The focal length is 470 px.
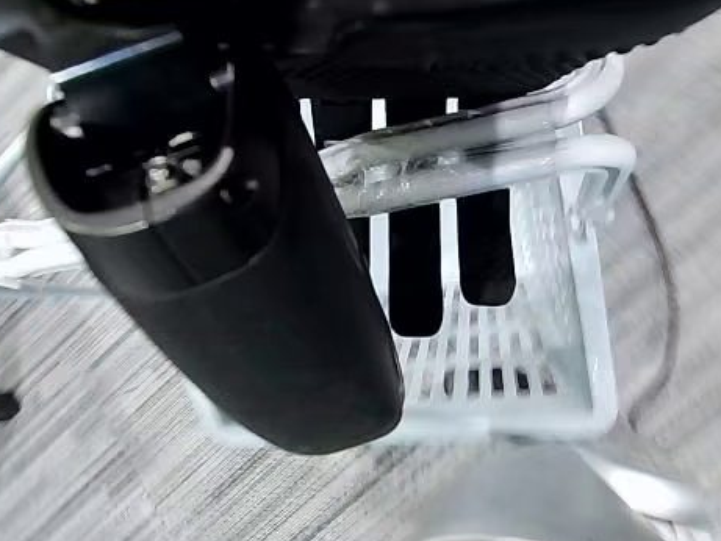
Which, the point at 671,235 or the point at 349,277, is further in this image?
the point at 671,235

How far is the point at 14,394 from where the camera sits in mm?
835

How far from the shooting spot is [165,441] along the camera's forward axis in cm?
73.5

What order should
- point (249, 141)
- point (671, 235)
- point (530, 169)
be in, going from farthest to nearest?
point (671, 235) > point (530, 169) > point (249, 141)

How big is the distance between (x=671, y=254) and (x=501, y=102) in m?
0.56

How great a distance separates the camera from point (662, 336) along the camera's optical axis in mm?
541

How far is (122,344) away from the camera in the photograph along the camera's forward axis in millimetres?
777

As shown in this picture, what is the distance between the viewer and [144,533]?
729mm

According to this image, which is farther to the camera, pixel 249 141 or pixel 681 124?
pixel 681 124

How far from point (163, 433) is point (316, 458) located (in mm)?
250

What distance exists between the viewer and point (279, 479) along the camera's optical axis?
2.201 ft

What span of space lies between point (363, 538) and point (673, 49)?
730 mm

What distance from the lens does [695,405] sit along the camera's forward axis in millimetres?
526

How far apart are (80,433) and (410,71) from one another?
0.89m

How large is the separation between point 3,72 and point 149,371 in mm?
689

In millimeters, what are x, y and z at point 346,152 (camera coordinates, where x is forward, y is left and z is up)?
(110, 3, 28)

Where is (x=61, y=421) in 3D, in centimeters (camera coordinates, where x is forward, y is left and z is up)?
(79.9, 48.4, -24.3)

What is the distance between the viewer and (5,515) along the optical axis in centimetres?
81.7

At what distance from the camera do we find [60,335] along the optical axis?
0.82 meters

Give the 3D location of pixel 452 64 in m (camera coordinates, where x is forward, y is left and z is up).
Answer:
(0.067, -0.014, 0.030)

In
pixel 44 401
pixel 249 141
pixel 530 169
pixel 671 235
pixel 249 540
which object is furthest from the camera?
pixel 44 401

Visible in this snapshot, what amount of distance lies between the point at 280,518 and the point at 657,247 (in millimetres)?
600

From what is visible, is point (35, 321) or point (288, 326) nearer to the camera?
point (288, 326)
